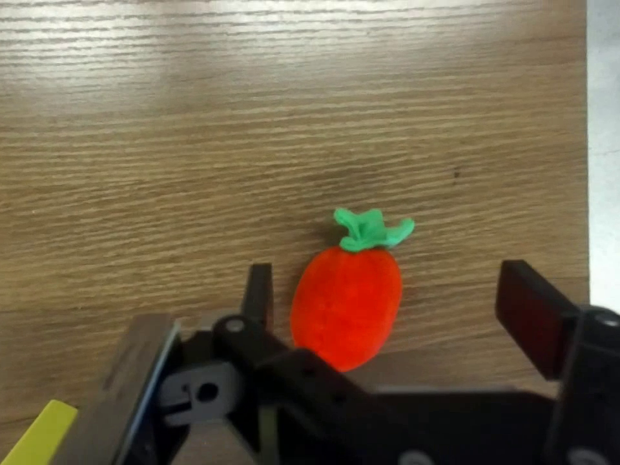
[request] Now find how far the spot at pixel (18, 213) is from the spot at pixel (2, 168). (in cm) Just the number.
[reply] 2.1
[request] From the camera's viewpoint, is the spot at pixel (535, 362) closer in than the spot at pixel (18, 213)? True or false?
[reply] True.
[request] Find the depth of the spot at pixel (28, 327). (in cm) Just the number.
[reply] 22.6
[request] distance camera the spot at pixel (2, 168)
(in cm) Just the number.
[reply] 21.3
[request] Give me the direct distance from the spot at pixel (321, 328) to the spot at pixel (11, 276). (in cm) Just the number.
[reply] 14.7
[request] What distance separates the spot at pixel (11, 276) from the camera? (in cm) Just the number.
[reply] 22.1
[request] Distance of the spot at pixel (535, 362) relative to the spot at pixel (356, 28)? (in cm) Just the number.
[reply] 16.5
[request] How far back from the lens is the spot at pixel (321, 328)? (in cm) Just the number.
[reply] 20.9
